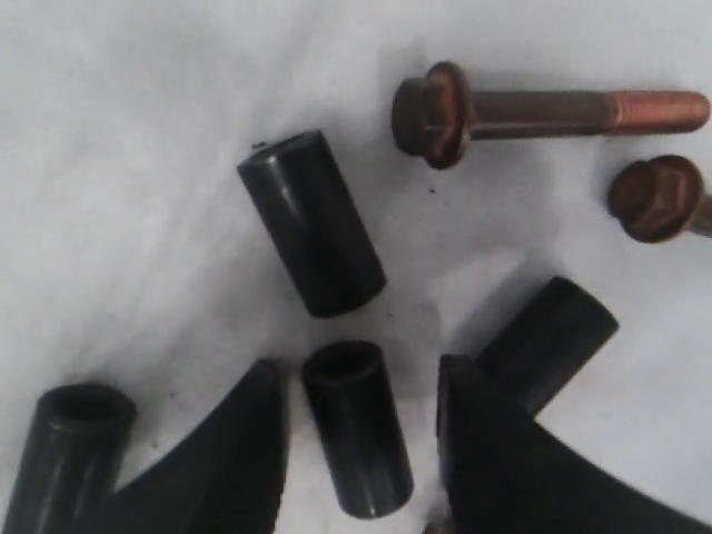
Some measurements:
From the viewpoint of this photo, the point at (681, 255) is 14.7 cm away.
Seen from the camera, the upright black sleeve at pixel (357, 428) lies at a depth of 11.7 cm.
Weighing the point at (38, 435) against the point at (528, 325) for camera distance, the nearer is the point at (38, 435).
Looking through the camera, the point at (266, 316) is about 12.3 cm away.
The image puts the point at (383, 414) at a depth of 12.0 cm.
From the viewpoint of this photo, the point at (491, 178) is 12.8 cm away.
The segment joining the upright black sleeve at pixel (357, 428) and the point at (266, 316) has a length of 3.1 cm.
